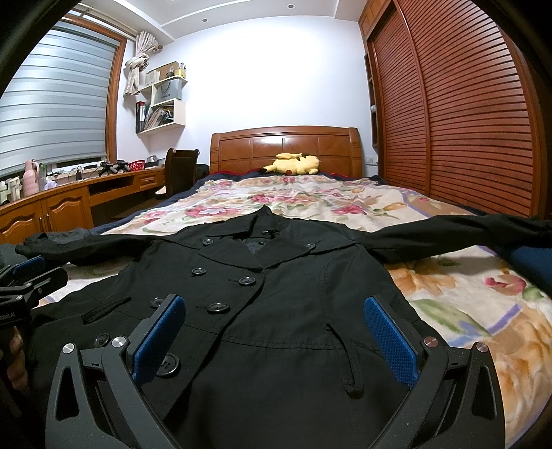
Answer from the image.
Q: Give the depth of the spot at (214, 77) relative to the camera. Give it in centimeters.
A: It's about 141.4 centimeters away.
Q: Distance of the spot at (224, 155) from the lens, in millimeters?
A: Roughly 1605 millimeters from the viewpoint.
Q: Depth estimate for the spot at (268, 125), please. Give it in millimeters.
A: Close to 1505 millimeters.
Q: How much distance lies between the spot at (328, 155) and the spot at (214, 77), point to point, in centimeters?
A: Around 110.3 centimeters, point to point.
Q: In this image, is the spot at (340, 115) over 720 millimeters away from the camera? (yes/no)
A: yes
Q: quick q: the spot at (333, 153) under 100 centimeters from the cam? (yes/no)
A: no
